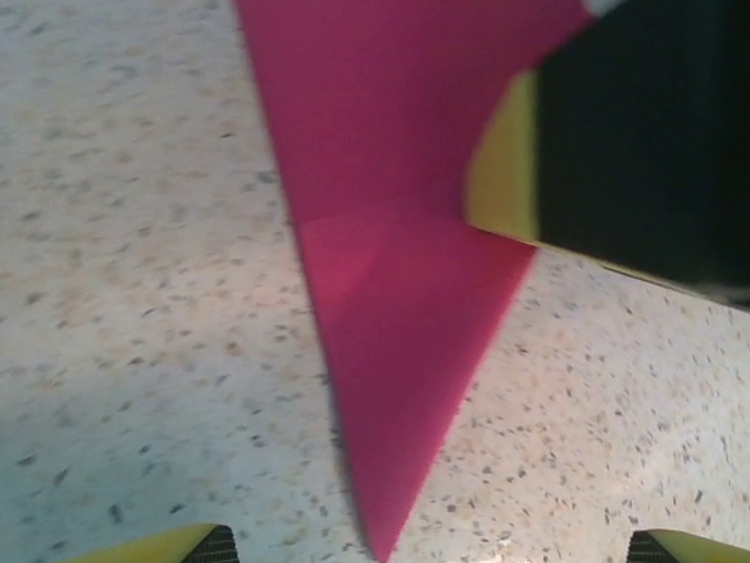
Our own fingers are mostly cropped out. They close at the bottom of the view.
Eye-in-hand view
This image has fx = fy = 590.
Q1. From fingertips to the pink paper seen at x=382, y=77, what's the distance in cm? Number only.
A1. 14

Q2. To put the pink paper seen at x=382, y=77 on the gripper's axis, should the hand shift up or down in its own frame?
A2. up

